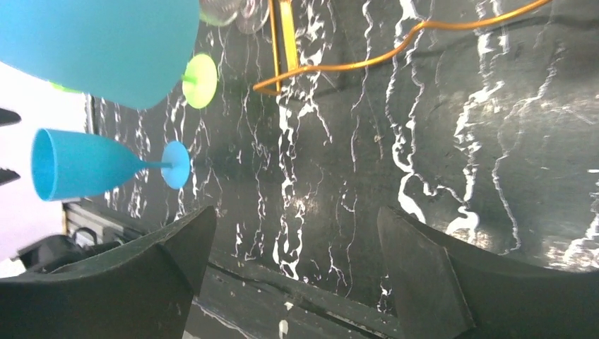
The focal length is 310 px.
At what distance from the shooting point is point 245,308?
1.312ft

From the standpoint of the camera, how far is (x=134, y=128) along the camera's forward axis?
21.45 inches

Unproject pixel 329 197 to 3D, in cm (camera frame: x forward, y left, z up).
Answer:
(31.7, -3.0, -2.5)

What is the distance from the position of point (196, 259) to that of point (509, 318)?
4.22 inches

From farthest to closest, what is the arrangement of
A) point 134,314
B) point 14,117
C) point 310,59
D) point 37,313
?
1. point 14,117
2. point 310,59
3. point 134,314
4. point 37,313

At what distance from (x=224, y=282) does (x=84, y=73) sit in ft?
1.128

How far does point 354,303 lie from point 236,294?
17.6 cm

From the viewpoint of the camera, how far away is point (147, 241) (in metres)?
0.098

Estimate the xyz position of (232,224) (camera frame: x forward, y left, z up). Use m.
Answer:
(0.405, 0.090, -0.069)

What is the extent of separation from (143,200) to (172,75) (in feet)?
1.449

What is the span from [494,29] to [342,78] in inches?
5.10

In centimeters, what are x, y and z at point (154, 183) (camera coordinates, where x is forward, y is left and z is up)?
(51.5, 24.6, -1.9)

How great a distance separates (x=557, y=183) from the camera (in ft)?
0.688

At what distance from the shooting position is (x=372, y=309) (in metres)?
0.297

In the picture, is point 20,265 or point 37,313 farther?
point 20,265

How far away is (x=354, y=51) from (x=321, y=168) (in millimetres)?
120

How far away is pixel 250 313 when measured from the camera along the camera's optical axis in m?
0.395

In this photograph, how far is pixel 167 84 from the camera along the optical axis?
0.164 m

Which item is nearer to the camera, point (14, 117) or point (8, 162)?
point (14, 117)

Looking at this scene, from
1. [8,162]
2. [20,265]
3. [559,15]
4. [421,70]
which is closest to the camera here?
[559,15]

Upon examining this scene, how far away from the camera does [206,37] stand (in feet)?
1.375

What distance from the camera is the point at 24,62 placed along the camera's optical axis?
5.18 inches

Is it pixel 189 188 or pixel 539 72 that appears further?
pixel 189 188
